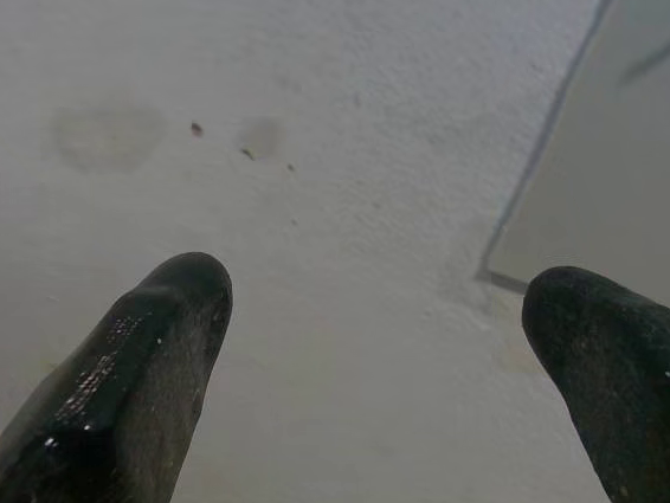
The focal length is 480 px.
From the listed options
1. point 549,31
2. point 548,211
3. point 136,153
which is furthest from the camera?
point 136,153

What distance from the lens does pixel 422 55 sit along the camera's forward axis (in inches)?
8.82

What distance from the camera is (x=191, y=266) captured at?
94 millimetres

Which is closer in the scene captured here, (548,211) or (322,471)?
(548,211)

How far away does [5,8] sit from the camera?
0.263 meters

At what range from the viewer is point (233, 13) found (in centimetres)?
23.7

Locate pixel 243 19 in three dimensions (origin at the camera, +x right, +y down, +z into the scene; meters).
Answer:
(-0.046, -0.116, 0.237)

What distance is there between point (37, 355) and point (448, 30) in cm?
34.2

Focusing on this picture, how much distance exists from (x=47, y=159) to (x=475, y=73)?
0.249m

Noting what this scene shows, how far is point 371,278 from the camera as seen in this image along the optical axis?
0.270 meters

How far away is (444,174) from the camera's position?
0.790 feet

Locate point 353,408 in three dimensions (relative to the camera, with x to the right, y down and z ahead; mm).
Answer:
(11, 98, 301)

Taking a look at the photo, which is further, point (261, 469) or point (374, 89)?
point (261, 469)

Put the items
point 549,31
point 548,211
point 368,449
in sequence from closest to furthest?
point 549,31 → point 548,211 → point 368,449

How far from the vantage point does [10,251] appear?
31.8 centimetres

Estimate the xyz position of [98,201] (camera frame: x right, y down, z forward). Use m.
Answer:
(-0.143, -0.030, 0.291)

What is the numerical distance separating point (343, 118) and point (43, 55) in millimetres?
174

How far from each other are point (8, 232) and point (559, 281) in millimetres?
338

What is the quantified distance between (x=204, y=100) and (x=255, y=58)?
36mm

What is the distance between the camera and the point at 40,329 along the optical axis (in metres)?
0.337

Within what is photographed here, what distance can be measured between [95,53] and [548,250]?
26.3 centimetres

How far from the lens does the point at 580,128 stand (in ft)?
0.716

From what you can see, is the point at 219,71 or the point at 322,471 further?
the point at 322,471
